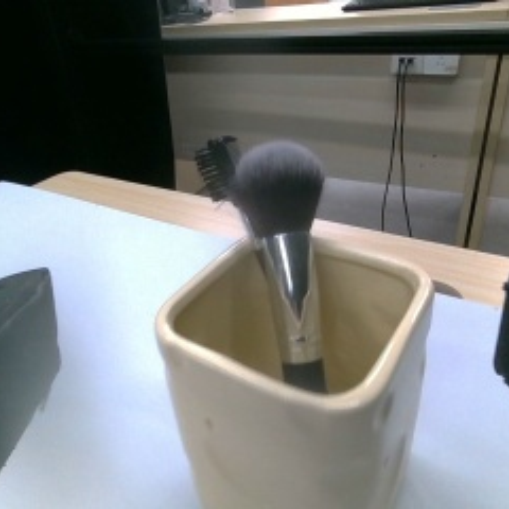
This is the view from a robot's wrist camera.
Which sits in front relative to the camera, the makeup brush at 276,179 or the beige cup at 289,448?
beige cup

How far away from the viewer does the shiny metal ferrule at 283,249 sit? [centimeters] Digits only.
17.9

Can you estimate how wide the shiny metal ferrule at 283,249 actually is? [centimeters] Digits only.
1.7

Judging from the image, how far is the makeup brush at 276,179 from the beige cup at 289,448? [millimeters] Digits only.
94

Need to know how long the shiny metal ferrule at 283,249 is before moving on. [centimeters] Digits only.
5.0

